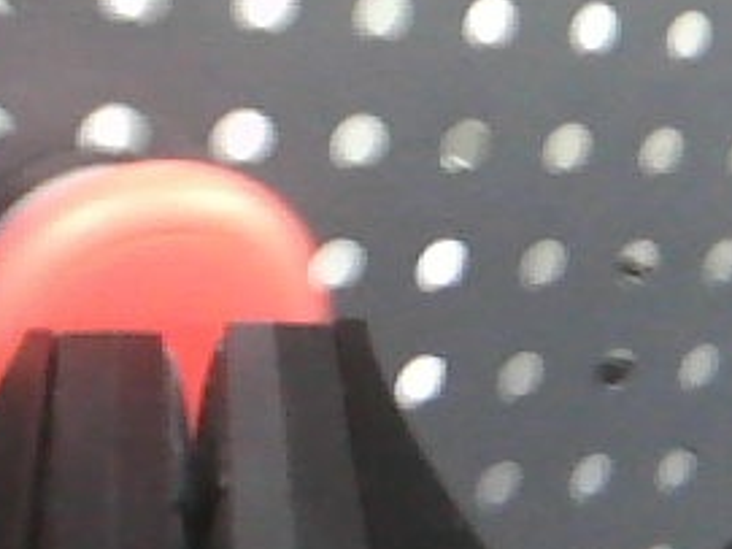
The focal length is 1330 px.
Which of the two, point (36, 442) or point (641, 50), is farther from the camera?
point (641, 50)

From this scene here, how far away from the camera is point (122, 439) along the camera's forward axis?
0.318 ft

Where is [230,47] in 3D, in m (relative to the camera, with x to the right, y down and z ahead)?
(-0.015, -0.025, 0.147)

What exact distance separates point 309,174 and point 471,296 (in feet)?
0.11

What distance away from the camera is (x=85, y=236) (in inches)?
4.97

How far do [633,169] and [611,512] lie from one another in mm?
54

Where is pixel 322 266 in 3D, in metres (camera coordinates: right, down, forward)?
(-0.005, -0.001, 0.165)

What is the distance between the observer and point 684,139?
0.19m

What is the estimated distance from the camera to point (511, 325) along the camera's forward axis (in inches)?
7.30

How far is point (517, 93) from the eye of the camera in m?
0.17

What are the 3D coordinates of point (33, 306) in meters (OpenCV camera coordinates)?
(-0.032, 0.003, 0.127)

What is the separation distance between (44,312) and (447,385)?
0.231 feet

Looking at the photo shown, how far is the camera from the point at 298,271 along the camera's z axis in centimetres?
14.1

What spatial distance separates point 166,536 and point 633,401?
0.13 meters

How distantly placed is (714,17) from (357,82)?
55 millimetres

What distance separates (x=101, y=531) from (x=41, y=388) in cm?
1.7

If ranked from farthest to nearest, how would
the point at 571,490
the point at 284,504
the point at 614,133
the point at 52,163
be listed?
the point at 571,490
the point at 614,133
the point at 52,163
the point at 284,504

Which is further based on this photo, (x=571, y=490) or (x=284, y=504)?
(x=571, y=490)

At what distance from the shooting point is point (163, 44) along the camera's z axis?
14.3 centimetres

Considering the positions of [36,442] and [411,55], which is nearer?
[36,442]

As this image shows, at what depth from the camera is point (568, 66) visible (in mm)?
173

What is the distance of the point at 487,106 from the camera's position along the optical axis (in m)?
0.17

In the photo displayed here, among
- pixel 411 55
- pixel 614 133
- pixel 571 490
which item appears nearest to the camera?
pixel 411 55
